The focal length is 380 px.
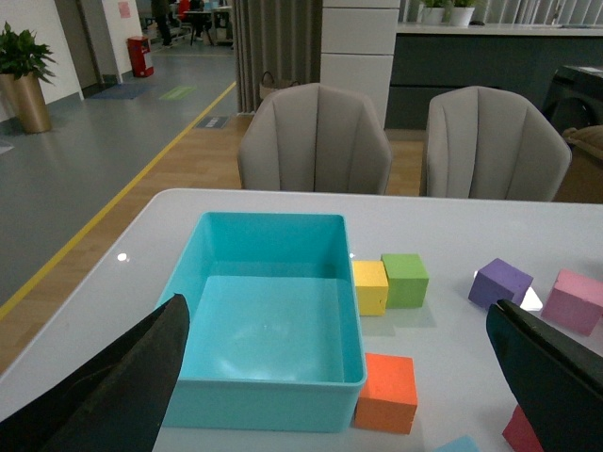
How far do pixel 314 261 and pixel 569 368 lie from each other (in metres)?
0.598

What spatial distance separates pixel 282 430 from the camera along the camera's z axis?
42.2cm

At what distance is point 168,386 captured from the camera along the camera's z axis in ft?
0.293

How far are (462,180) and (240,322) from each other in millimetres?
751

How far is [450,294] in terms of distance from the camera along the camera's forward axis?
619 mm

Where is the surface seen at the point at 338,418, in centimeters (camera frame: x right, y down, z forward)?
(4.0, 19.8, 39.6)

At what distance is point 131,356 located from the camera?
74 millimetres

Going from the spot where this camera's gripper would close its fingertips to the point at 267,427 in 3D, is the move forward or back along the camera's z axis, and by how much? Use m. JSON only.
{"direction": "forward", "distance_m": 0.312}

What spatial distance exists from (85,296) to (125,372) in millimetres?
634

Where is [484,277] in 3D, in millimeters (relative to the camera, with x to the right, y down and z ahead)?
(277, 70, 564)

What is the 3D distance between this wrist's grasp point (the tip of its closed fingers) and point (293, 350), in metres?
0.439

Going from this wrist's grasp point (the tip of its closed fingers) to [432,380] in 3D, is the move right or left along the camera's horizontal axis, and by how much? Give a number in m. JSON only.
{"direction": "right", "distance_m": 0.161}

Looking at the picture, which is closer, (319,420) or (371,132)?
(319,420)

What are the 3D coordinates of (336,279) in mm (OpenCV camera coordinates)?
(61, 82, 642)

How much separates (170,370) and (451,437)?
0.436 metres

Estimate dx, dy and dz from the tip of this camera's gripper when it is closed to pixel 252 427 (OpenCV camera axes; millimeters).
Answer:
(-63, 197, 313)

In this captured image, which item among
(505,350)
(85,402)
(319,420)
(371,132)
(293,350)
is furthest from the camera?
(371,132)

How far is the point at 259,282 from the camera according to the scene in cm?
63.9

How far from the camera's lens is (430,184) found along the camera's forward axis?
39.86 inches

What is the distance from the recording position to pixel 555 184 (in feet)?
3.252

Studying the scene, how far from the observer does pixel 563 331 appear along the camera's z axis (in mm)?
555

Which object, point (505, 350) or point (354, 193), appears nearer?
point (505, 350)

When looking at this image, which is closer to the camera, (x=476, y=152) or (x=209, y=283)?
(x=209, y=283)

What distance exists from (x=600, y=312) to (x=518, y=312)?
571 mm

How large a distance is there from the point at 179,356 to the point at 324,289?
21.16 inches

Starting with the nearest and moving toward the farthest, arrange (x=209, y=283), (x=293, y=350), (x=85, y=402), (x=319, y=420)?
1. (x=85, y=402)
2. (x=319, y=420)
3. (x=293, y=350)
4. (x=209, y=283)

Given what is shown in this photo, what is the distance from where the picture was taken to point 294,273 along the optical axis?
0.655 metres
